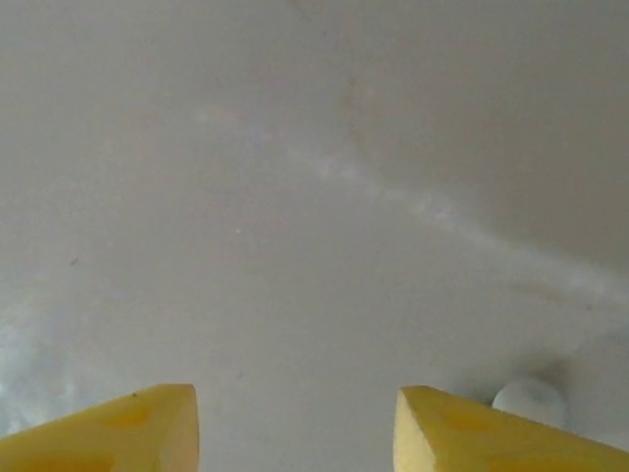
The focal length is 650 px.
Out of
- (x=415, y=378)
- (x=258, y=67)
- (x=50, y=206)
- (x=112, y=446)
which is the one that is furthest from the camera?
(x=50, y=206)

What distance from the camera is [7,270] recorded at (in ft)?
0.572

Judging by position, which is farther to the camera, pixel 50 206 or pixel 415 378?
pixel 50 206

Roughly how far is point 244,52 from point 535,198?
0.055 metres

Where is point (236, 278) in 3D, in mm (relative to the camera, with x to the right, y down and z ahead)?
(-17, 9, 141)

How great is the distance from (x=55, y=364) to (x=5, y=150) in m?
0.067

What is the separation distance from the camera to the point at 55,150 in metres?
0.145

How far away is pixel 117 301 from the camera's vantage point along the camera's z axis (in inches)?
6.36

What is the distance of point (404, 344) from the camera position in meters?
0.132

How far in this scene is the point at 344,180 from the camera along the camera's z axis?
0.388ft

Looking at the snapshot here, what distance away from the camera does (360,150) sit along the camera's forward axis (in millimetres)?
114

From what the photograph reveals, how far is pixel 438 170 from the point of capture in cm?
11.0

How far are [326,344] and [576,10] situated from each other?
0.081 meters

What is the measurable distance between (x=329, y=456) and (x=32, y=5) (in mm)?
119

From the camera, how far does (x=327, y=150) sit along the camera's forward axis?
0.382ft

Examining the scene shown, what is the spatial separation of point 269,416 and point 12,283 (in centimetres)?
8.0

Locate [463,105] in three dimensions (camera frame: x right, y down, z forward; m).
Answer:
(0.024, -0.021, 0.103)

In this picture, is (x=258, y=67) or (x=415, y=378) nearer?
(x=258, y=67)

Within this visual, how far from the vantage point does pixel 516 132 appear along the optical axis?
0.333 ft

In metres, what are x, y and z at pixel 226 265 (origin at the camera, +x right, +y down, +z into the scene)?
(-0.019, 0.006, 0.140)

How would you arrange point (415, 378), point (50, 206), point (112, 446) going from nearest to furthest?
point (112, 446) < point (415, 378) < point (50, 206)

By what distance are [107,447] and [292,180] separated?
6.4 cm
